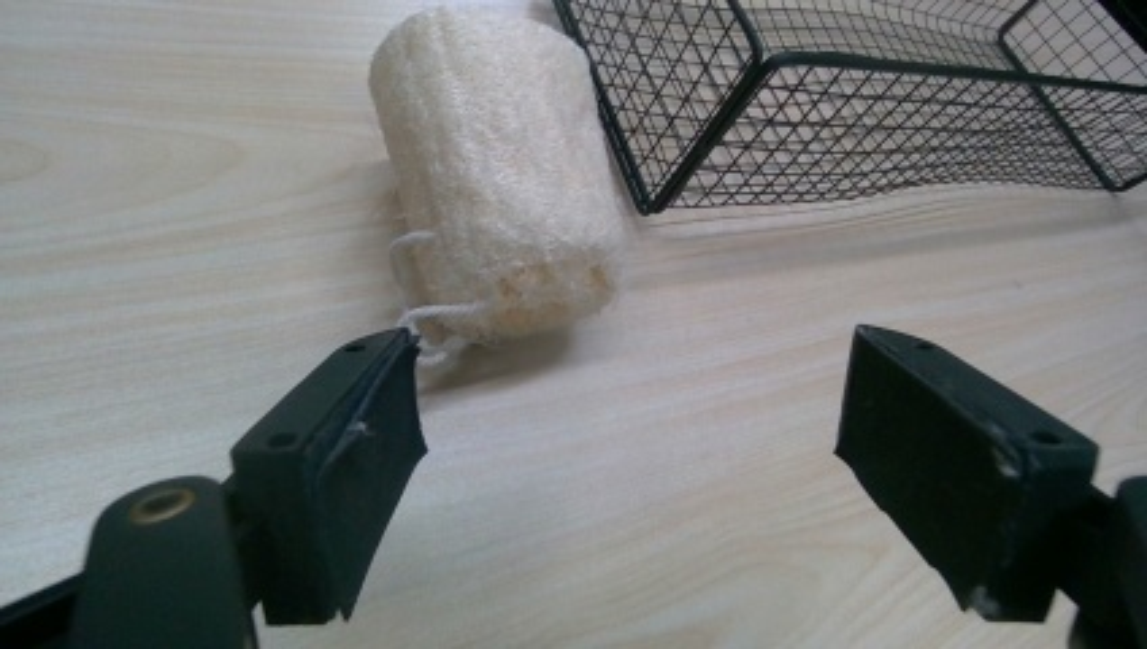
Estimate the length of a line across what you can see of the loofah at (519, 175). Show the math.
Actual size ≈ 5.7 cm
Opposite edges: (398, 191), (610, 164)
Apparent size = sqrt((610 - 398)^2 + (191 - 164)^2) = 214 px
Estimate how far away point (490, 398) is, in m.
0.18
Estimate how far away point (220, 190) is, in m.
0.18
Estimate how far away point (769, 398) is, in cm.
21.3
